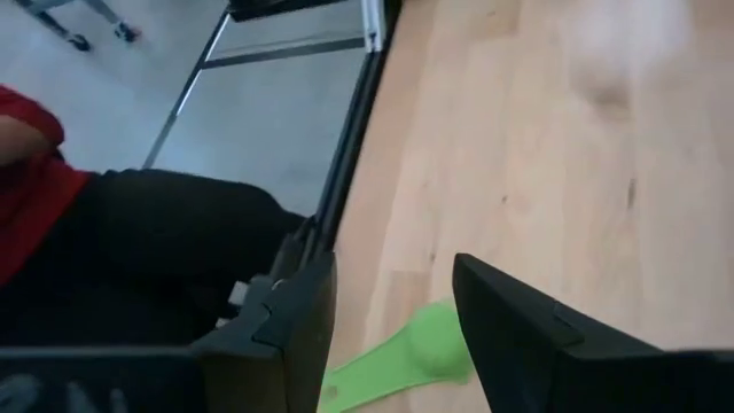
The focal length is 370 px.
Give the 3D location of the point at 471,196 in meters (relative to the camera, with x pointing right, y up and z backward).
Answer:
(0.091, 0.007, -0.317)

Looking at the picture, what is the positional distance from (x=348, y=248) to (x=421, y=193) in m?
0.08

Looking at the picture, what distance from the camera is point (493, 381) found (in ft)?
0.29

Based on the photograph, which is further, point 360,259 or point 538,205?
point 360,259

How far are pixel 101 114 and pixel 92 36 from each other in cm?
115.0

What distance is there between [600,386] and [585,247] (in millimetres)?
249

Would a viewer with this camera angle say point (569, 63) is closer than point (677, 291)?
No

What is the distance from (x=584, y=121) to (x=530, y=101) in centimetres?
4.9

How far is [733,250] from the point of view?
0.23m

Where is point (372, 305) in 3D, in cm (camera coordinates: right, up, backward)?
(0.6, -8.4, -31.0)

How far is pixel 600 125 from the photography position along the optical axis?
301 millimetres

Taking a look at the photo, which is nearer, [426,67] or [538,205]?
[538,205]

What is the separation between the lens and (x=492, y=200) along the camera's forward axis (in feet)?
1.01

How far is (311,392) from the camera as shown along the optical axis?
3.01 inches

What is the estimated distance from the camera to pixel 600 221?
270mm

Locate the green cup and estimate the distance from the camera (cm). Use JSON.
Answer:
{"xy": [410, 355], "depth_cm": 27.0}

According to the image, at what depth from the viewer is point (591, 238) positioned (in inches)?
10.56

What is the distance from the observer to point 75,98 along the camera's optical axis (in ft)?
8.89
